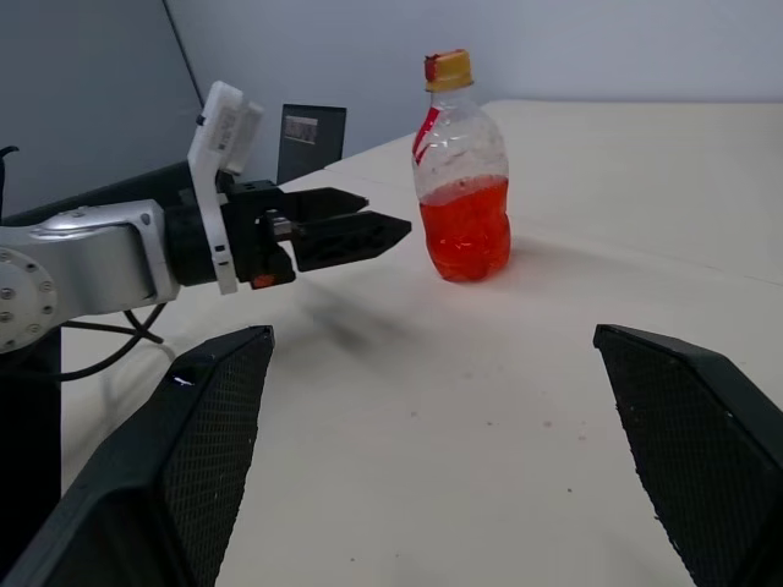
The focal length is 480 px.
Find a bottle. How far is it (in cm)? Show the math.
Location: (463, 182)
Opposite edges: (456, 50), (464, 281)
Size in the image = sqrt((464 - 456)^2 + (281 - 50)^2) = 231 px
Actual size ≈ 16.0 cm
Distance = focal length * actual size / size in the image = 480 * 16.0 / 231 = 33.2 cm
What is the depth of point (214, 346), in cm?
8.4
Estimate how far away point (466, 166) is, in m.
0.32
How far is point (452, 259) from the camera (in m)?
0.36
